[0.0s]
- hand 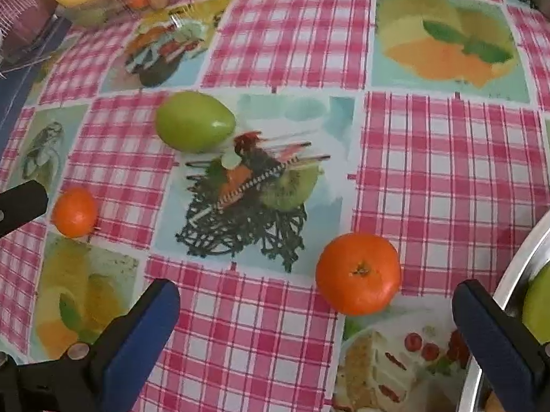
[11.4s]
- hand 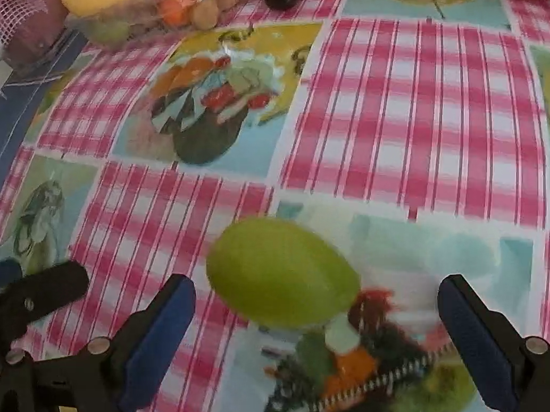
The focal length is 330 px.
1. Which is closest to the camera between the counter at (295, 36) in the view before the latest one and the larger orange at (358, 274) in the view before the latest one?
the larger orange
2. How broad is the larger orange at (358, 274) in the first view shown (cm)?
3.7 cm
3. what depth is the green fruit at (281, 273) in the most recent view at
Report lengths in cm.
9.8 cm
